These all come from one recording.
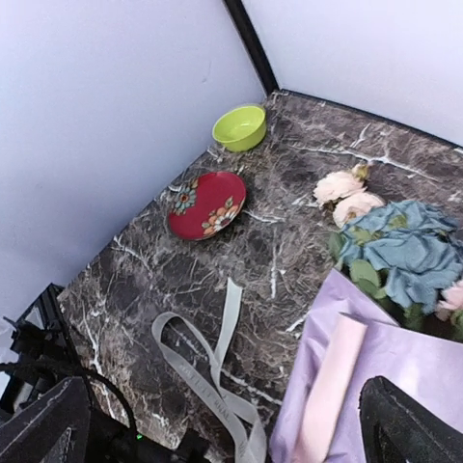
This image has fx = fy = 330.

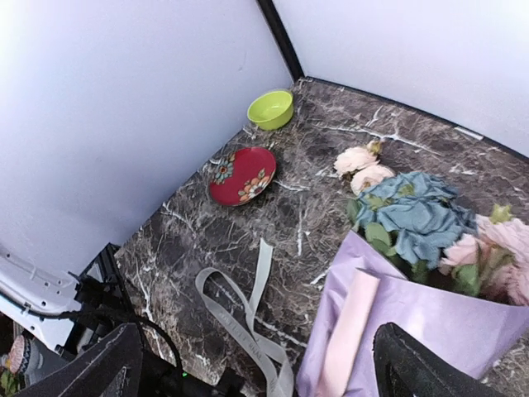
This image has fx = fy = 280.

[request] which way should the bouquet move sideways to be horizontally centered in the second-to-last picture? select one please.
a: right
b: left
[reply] b
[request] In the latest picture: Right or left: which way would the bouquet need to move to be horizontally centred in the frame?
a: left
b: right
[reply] a
